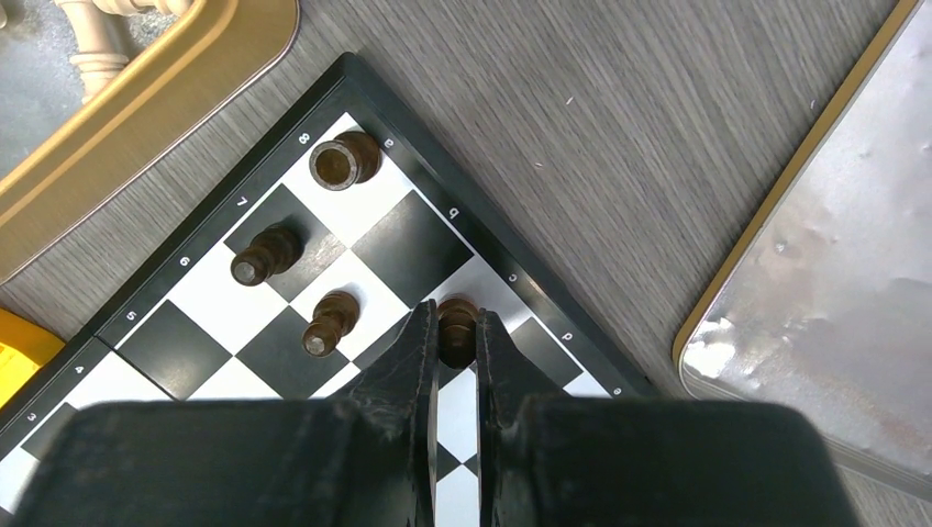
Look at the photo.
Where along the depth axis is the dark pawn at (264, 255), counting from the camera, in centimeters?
14.8 centimeters.
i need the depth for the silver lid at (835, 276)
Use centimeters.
18.9 centimeters.
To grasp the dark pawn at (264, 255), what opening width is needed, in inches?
0.6 inches.
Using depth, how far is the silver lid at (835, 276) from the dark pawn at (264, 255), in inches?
8.5 inches.
